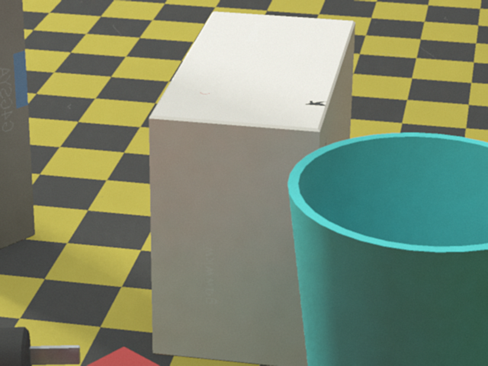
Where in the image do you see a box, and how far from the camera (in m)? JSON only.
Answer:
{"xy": [239, 181], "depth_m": 0.489}

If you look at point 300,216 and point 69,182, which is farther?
point 69,182

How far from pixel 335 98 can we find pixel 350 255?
127mm

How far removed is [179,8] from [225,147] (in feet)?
1.294

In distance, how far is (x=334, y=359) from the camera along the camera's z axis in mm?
426

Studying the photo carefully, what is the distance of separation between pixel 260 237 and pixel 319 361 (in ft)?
0.240

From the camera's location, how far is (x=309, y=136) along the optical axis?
478 millimetres

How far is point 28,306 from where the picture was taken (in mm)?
552

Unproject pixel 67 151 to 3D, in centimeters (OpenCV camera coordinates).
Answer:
(-8.1, -1.4, 68.1)

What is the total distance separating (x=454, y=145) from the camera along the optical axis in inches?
18.06

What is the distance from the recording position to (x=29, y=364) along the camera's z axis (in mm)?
479

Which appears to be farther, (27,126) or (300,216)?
(27,126)

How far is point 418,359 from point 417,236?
68 millimetres

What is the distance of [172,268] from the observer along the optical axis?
507 millimetres

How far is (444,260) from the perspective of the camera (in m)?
0.393

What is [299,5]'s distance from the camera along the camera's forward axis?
0.875 meters

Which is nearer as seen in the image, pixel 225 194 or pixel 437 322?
pixel 437 322

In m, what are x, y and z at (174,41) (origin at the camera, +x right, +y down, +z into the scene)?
(-0.038, -0.078, 0.816)
